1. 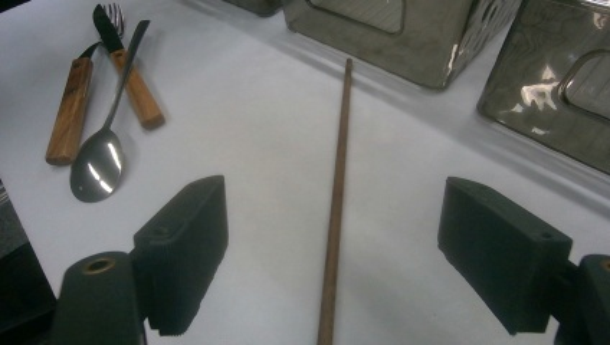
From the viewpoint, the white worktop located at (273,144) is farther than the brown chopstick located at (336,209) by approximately 3 centimeters.
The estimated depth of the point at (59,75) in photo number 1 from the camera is 28 centimeters.
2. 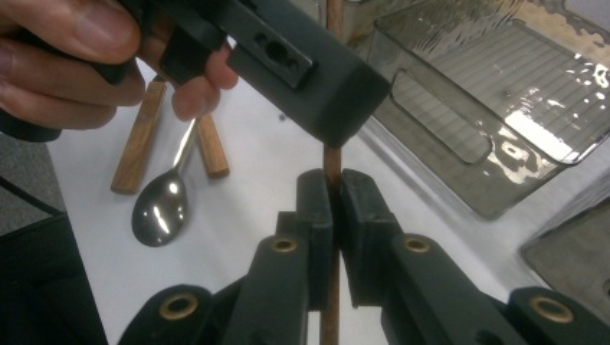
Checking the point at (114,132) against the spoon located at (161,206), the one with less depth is the spoon located at (161,206).
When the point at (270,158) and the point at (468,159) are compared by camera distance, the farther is the point at (270,158).
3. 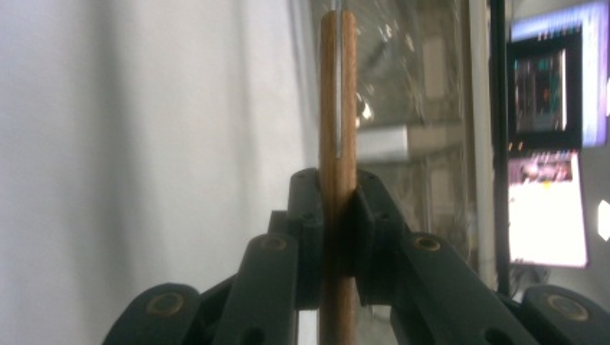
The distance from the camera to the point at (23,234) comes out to 9 centimeters.
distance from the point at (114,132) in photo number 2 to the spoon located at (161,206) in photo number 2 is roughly 9 centimeters
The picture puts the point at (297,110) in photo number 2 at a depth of 8 centimeters.
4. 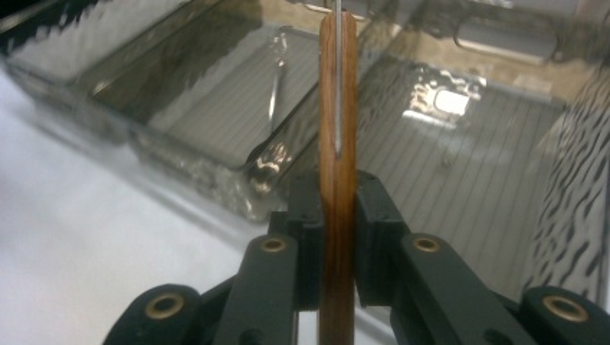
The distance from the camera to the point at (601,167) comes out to 18 centimeters.
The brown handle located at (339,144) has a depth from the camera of 9 centimeters.
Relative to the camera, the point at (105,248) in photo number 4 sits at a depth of 24 centimeters.
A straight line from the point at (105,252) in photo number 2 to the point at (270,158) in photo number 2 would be 13 centimeters long.
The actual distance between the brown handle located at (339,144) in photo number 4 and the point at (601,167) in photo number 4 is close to 18 centimeters.
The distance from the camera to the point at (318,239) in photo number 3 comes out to 7 centimeters.
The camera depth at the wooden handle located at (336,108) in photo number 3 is 9 centimeters.
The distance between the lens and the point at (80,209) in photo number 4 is 27 centimeters.
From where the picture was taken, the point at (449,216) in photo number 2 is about 23 centimeters away.
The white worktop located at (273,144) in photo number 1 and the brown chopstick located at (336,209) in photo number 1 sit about 6 centimeters from each other.
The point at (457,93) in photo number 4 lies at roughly 32 centimeters from the camera.
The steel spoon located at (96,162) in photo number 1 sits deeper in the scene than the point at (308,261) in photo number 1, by 5 centimeters.
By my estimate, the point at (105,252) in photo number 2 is 20 centimeters from the camera.
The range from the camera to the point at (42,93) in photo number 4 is 31 centimeters.
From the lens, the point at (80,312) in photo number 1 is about 5 centimeters away.
